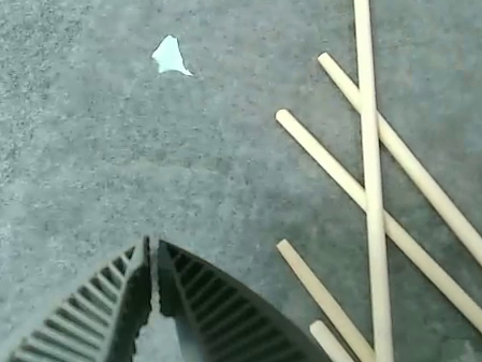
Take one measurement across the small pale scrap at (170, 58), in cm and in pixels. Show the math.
True size ≈ 1.0 cm
Edges: (157, 65), (181, 54)
Apparent size = sqrt((181 - 157)^2 + (65 - 54)^2) = 26 px
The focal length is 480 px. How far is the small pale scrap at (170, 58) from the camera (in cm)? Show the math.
Depth = focal length * true size / apparent size = 480 * 1.0 / 26 = 18.5 cm
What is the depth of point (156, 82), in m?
0.193
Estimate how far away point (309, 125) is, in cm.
17.9
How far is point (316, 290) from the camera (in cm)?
16.2
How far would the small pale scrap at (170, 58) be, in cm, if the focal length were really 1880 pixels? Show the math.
Depth = focal length * true size / apparent size = 1880 * 1.0 / 26 = 72.3 cm
